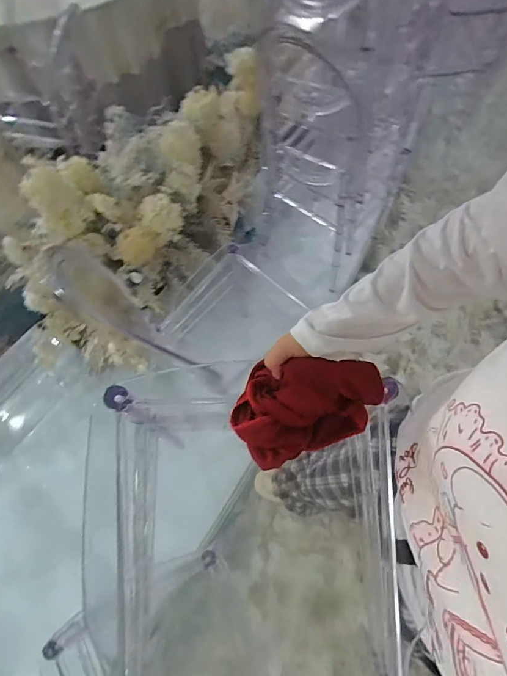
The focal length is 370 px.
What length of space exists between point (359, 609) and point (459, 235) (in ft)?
4.014

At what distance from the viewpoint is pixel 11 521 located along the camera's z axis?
4.188 feet

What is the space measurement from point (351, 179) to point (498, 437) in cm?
109.7

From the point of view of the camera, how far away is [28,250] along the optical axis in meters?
1.375

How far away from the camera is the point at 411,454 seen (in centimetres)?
38.1

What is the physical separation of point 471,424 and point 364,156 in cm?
105.2

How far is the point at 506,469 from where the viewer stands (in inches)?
6.98

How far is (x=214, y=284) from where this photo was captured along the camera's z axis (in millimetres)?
1342

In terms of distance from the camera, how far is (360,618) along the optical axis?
1104mm

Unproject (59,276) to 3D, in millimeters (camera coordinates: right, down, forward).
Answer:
(-659, -207, 1271)

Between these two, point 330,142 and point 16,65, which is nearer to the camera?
point 330,142

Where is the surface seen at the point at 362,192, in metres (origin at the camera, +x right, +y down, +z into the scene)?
(0.366, -0.490, 1.254)

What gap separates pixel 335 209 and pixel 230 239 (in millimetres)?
480

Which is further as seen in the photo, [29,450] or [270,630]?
[29,450]

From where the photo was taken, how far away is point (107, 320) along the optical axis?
1377 mm

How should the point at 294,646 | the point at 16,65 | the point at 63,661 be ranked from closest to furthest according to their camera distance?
the point at 63,661, the point at 294,646, the point at 16,65

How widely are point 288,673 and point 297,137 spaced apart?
1.631 m

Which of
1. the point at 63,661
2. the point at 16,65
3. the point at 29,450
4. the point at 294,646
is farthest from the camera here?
the point at 16,65

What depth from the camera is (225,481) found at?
125.7cm

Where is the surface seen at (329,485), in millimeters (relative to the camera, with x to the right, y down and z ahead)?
(147, 284, 710)

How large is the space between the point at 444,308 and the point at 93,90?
217.4 cm

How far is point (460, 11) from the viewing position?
4.276ft

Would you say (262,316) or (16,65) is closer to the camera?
(262,316)
